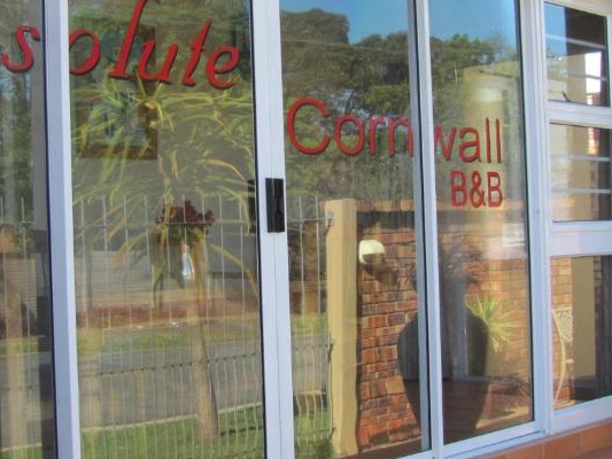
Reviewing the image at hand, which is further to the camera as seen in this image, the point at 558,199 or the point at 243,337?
the point at 558,199

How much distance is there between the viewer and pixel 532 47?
5263mm

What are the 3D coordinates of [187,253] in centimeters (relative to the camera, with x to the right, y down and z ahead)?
(-44, 9, 386)

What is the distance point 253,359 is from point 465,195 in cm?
155

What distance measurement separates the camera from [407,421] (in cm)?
453

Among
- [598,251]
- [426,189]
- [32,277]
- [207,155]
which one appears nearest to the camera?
[32,277]

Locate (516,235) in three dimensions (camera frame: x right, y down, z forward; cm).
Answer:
(104, 3, 524)

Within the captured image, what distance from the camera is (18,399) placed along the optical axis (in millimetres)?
3237

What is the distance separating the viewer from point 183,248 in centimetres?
386

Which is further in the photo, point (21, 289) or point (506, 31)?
point (506, 31)

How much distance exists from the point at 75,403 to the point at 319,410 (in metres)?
1.27

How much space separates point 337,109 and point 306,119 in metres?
0.21

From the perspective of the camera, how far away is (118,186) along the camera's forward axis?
11.9 ft

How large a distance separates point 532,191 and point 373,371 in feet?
4.48

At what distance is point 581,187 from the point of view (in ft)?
18.4

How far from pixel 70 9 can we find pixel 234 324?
131 cm

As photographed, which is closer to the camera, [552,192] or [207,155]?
[207,155]

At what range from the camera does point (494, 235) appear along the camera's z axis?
202 inches

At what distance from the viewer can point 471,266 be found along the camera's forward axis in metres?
5.02

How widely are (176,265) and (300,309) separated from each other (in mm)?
566

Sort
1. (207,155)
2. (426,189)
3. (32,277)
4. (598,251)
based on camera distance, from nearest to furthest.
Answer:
(32,277) → (207,155) → (426,189) → (598,251)

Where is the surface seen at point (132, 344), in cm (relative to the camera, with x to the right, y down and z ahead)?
(-62, 41, 371)

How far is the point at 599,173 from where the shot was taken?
227 inches
